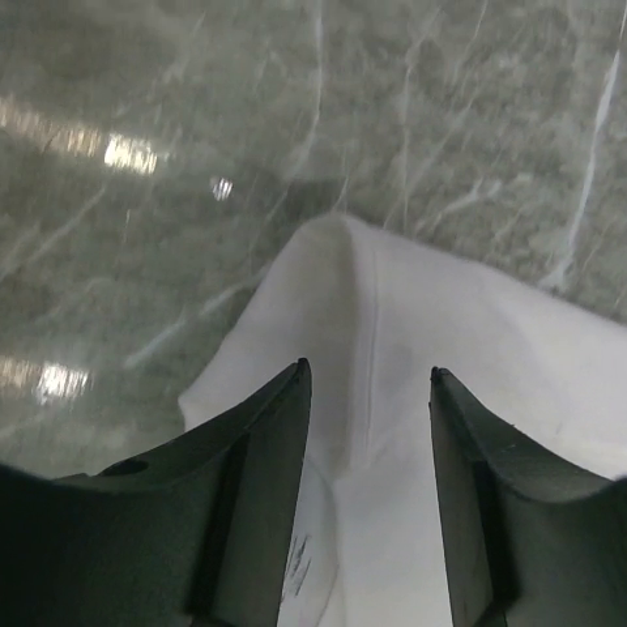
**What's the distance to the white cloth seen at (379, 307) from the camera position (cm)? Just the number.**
19.2

